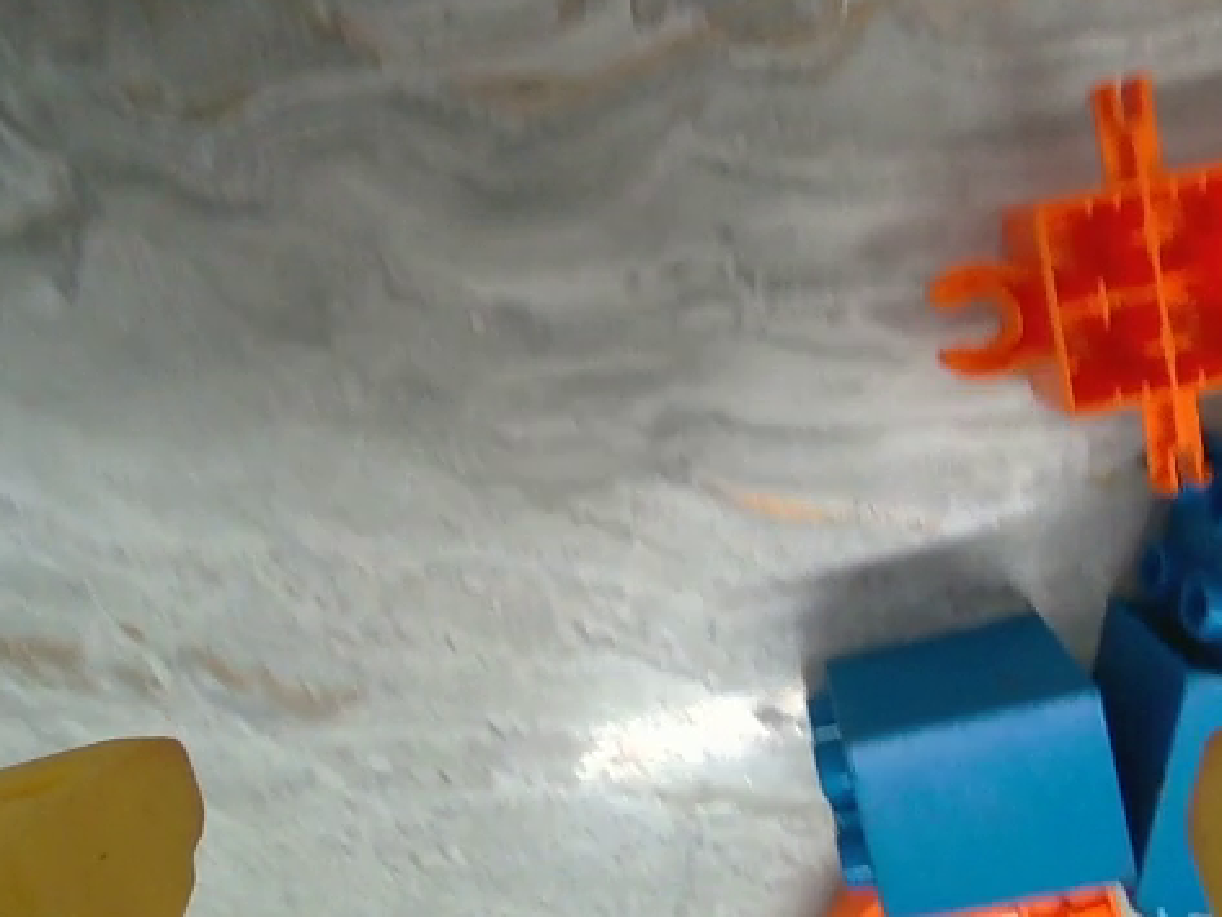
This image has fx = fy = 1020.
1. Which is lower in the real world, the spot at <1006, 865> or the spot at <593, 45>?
spot at <593, 45>
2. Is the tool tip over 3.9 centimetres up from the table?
Yes.
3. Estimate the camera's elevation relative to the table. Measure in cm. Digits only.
17.1
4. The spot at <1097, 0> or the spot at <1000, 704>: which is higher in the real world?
spot at <1000, 704>
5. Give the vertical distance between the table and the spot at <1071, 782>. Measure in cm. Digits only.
3.3
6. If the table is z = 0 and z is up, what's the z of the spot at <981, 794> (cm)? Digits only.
3.3
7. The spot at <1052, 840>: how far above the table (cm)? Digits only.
3.3
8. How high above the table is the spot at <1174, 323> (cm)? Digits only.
1.7
